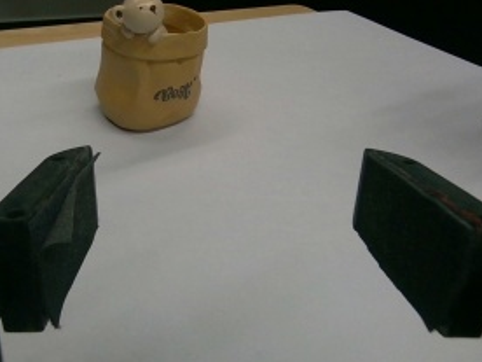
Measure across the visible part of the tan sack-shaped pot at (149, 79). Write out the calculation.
Actual size ≈ 7.5 cm
Opposite edges: (101, 61), (200, 72)
Size in pixels = sqrt((200 - 101)^2 + (72 - 61)^2) = 100 px
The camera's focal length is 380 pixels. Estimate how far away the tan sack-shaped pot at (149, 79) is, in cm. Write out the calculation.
Depth = focal length * actual size / size in pixels = 380 * 7.5 / 100 = 28.5 cm
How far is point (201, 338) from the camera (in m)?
0.17
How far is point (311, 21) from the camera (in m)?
0.59
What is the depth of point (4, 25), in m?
1.58
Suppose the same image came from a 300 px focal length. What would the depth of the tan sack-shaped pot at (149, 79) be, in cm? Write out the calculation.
Depth = focal length * actual size / size in pixels = 300 * 7.5 / 100 = 22.5 cm
